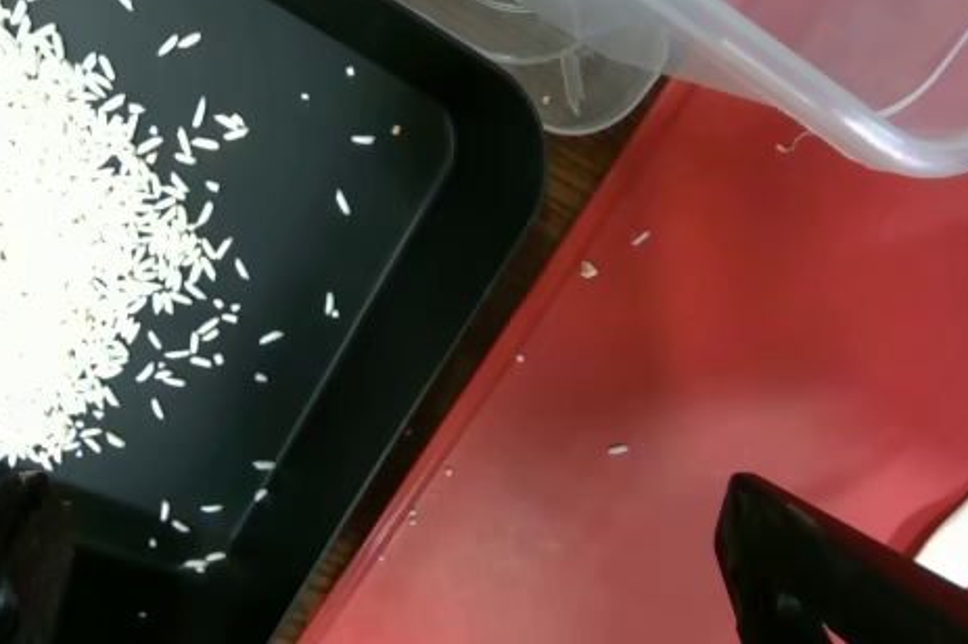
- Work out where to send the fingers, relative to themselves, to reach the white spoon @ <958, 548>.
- Right: 220 millimetres, down: 140 millimetres, forward: 117 millimetres.
